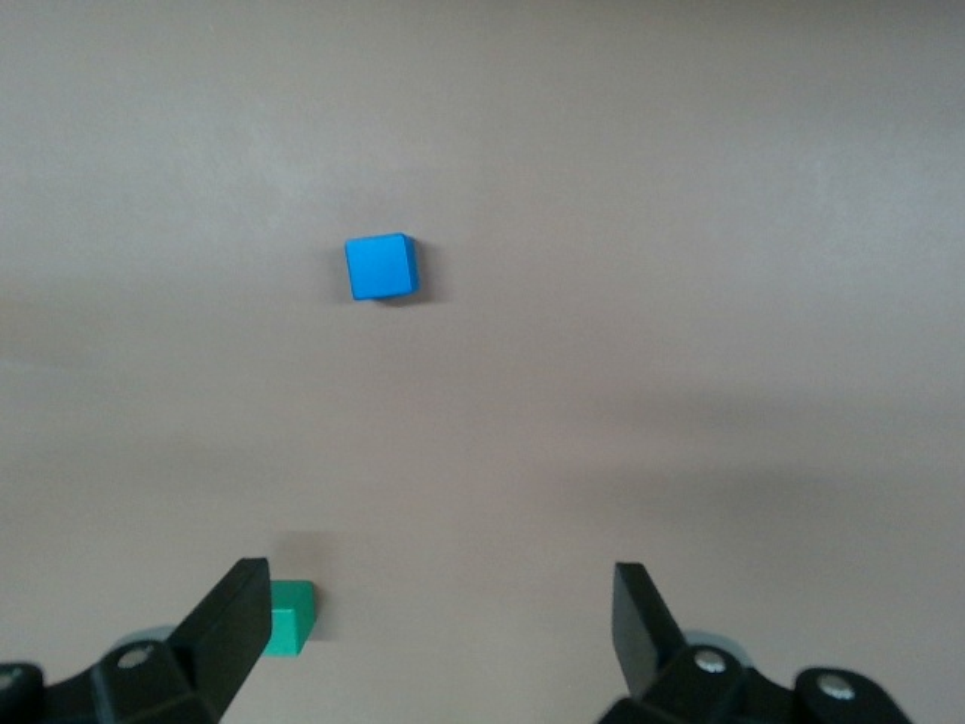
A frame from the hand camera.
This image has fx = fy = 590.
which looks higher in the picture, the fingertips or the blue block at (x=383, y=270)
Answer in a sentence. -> The blue block at (x=383, y=270) is higher in the picture.
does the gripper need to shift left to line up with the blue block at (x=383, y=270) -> yes
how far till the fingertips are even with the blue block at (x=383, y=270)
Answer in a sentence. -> For the fingertips to be even with the blue block at (x=383, y=270), the arm must advance 32.4cm.
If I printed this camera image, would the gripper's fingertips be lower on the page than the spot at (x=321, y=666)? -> No.
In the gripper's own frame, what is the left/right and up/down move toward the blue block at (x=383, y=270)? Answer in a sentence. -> To center the blue block at (x=383, y=270) on the tool axis, the gripper moves 6.9cm left and 9.9cm up.
